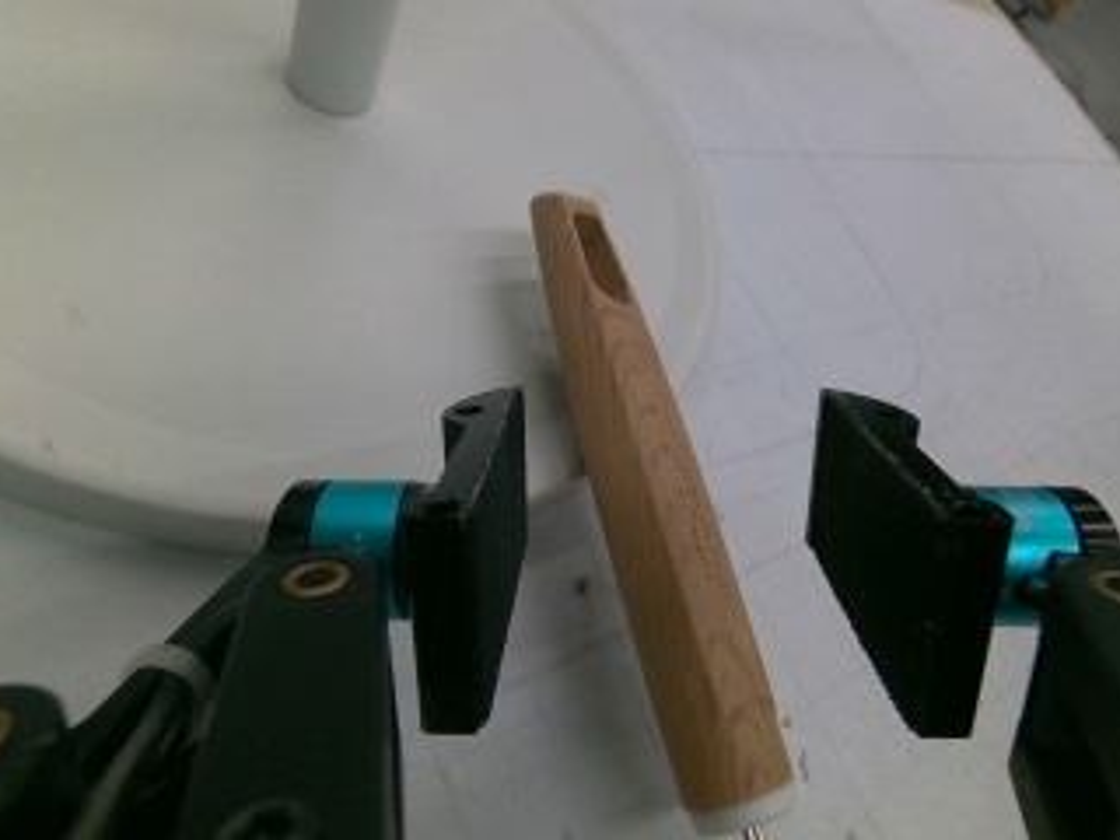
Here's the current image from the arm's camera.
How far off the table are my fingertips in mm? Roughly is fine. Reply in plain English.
To bring its tips level with the table, the hand must descend 46 mm.

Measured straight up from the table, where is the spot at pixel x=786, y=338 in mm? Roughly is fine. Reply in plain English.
Relative to the table, the height of the spot at pixel x=786, y=338 is 0 mm.

